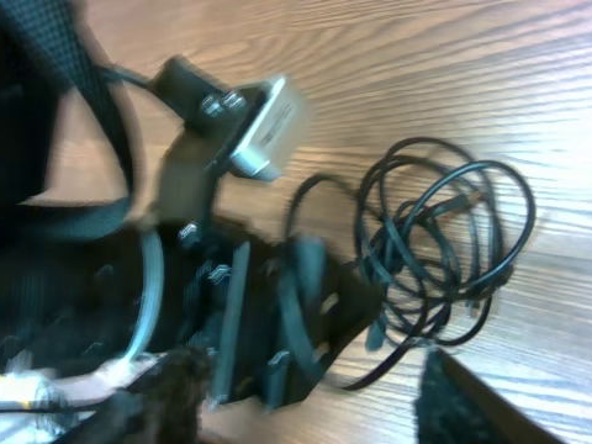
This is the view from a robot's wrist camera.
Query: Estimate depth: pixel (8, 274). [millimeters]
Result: 123 mm
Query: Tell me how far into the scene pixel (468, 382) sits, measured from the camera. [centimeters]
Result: 7.2 cm
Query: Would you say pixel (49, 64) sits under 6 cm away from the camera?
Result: nope
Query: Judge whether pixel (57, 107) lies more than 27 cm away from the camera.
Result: nope
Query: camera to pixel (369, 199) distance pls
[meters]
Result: 0.369 m
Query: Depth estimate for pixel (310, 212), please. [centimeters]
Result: 41.1 cm
